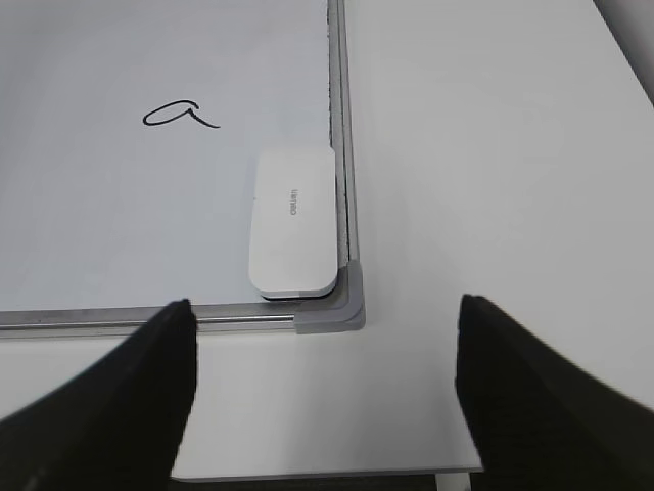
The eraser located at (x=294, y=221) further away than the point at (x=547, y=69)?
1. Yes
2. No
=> 2
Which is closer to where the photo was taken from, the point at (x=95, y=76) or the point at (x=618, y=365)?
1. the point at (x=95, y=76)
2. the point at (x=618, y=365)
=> 2
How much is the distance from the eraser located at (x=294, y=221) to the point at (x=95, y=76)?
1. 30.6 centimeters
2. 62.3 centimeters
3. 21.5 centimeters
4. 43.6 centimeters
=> 1
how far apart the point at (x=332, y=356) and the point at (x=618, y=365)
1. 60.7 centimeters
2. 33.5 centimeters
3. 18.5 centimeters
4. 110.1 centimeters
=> 3
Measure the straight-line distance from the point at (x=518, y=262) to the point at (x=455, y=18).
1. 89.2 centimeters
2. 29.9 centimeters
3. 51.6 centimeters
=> 2
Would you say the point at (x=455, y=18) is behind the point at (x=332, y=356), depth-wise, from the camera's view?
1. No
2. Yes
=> 2
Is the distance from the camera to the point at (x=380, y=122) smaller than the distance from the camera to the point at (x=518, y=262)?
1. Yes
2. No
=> 2
